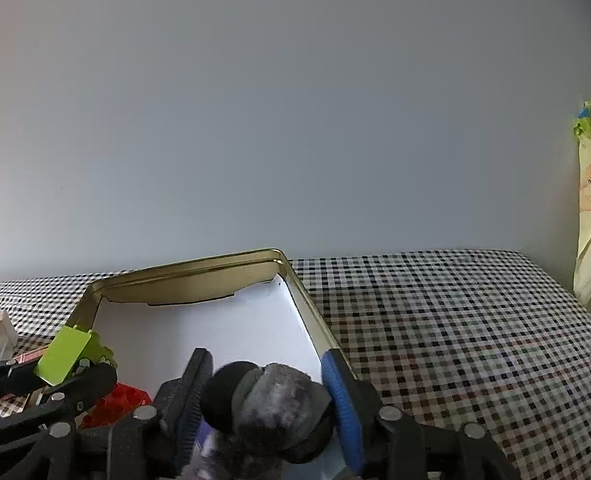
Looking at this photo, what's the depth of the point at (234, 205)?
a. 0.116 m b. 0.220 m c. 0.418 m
c
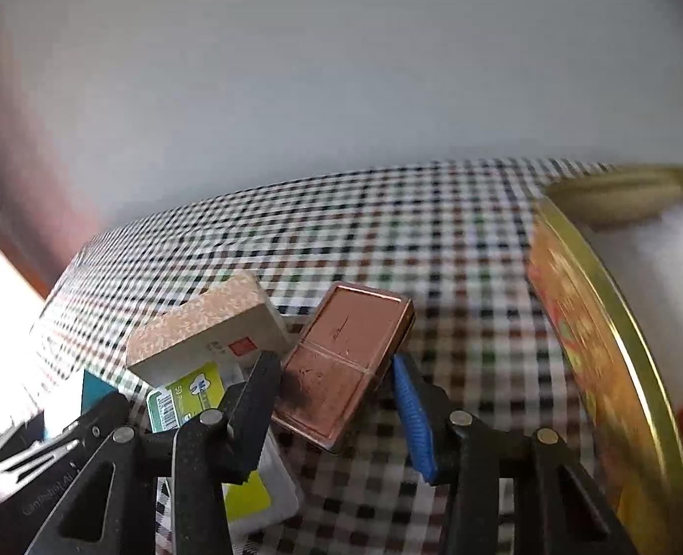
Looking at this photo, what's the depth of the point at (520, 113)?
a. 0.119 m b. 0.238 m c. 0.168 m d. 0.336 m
b
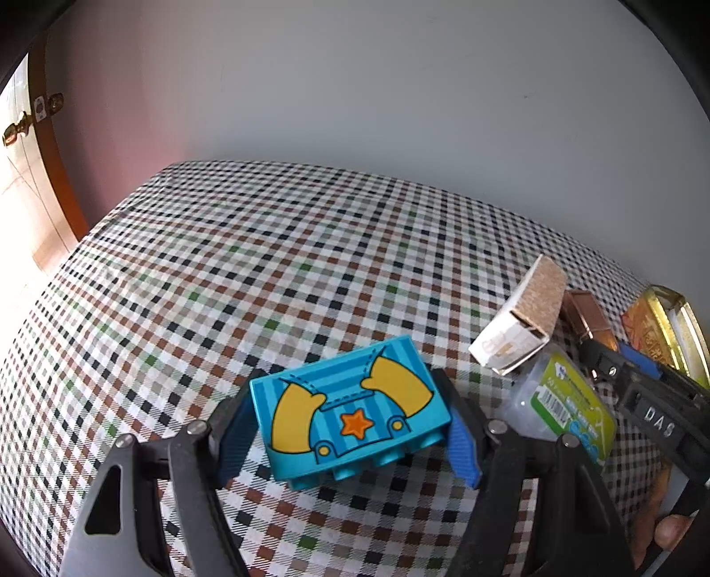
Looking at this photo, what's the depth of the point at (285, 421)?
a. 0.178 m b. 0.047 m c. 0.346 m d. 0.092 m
d
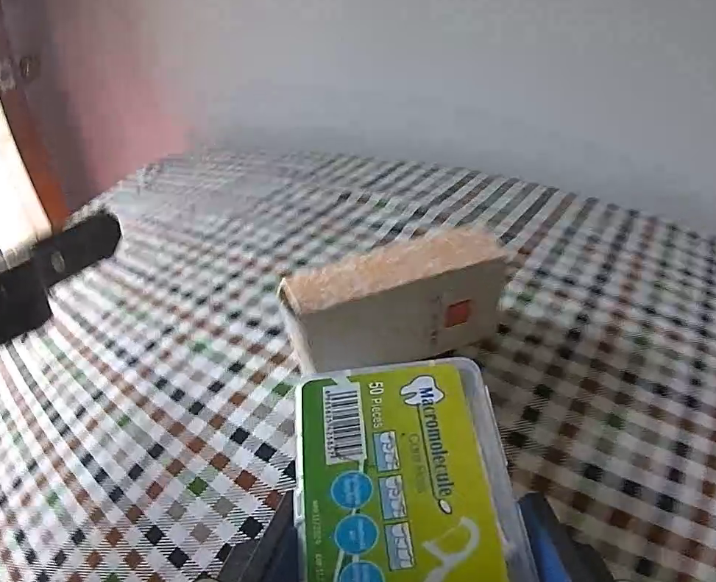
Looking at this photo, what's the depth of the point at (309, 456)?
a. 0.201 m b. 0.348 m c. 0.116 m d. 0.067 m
c
